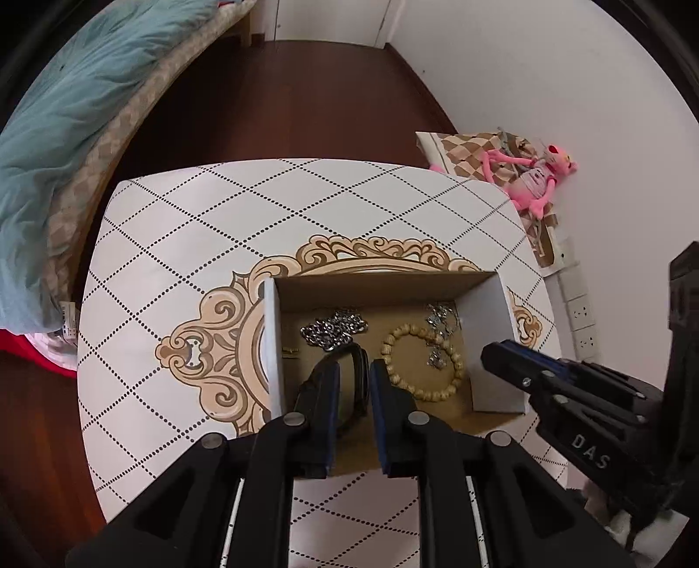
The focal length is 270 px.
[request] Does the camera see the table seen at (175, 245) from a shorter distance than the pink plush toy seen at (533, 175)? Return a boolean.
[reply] true
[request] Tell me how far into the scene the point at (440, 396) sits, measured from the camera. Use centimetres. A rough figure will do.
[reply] About 21 cm from the camera.
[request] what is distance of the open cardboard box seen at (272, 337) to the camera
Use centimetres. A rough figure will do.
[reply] That's 14 cm.
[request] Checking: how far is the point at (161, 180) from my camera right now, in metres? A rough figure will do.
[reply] Looks like 0.23 m.
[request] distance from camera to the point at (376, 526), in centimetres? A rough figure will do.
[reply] Somewhere near 17 cm.
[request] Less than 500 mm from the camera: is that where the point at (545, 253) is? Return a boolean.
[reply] false
